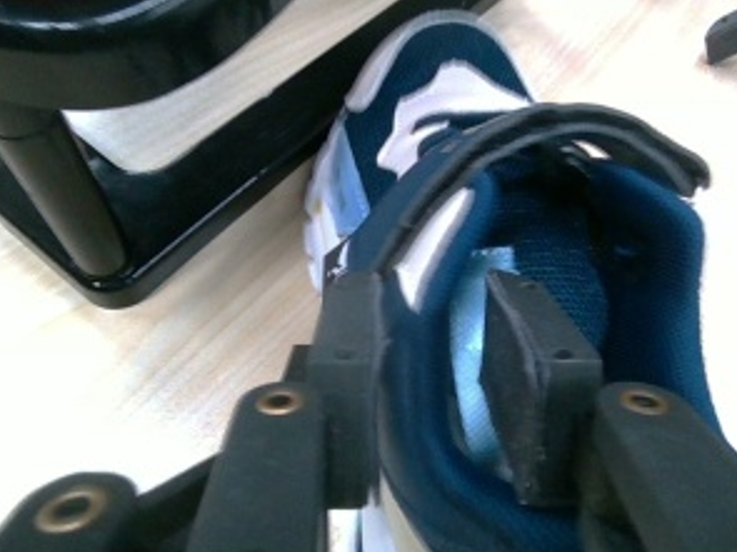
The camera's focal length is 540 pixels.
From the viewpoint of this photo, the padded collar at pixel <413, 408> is 8.9 centimetres away.
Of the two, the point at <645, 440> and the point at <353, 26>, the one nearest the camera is the point at <645, 440>.
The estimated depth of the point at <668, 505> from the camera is 5.2 centimetres.
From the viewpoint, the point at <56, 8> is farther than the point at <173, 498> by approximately 3.1 centimetres.
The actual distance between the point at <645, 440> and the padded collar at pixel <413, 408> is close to 3.7 centimetres.
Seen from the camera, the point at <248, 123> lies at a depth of 21.5 centimetres.
